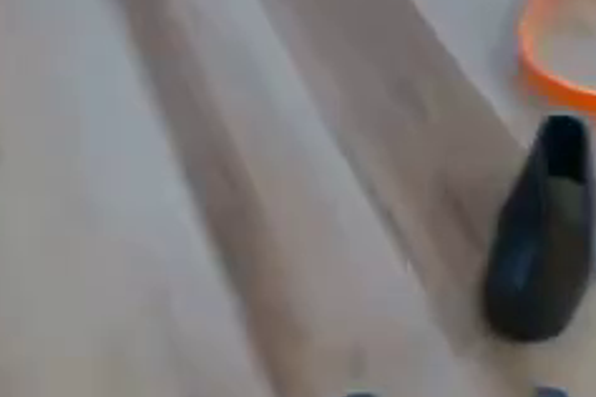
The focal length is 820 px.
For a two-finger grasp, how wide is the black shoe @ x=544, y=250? 2.4 cm
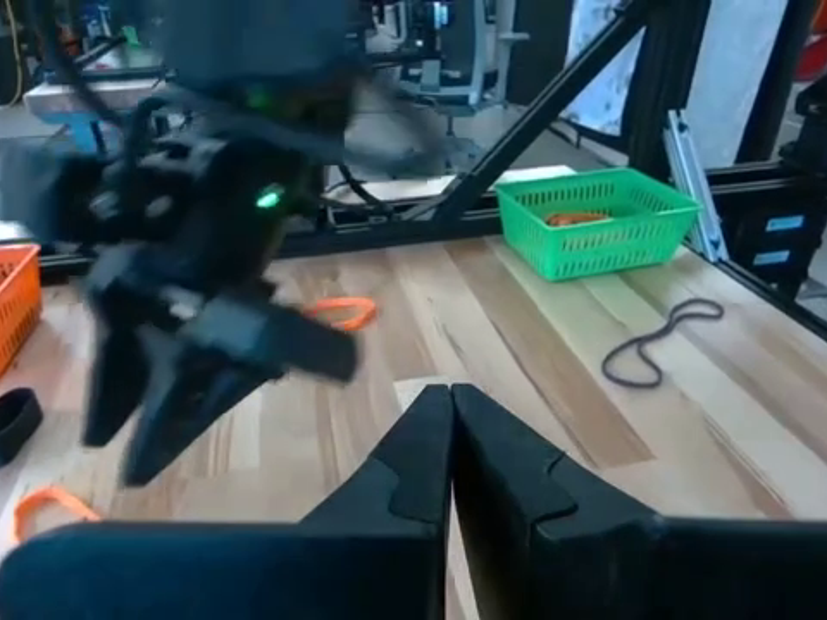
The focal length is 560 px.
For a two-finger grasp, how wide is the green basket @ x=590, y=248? 16.5 cm
